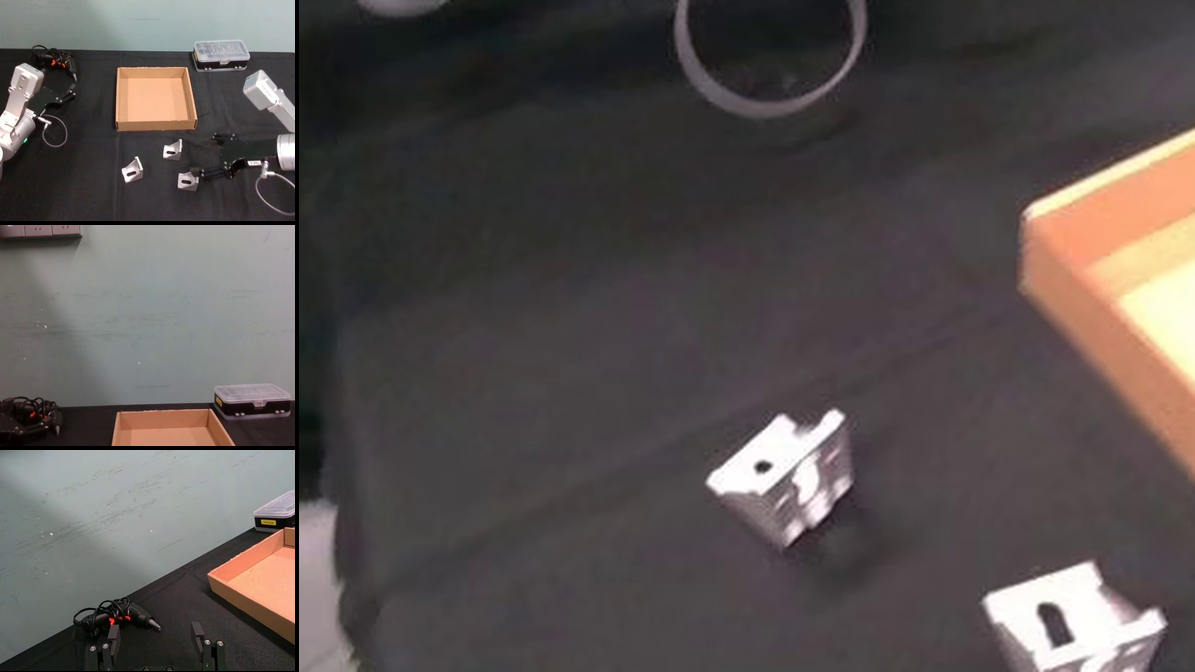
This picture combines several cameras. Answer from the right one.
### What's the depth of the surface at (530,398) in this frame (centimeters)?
37.9

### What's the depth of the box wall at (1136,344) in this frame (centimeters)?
30.9

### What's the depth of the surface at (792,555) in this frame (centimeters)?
31.5

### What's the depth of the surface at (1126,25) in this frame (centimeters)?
47.1

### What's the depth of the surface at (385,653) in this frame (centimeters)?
31.9

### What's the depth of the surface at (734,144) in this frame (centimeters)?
45.8

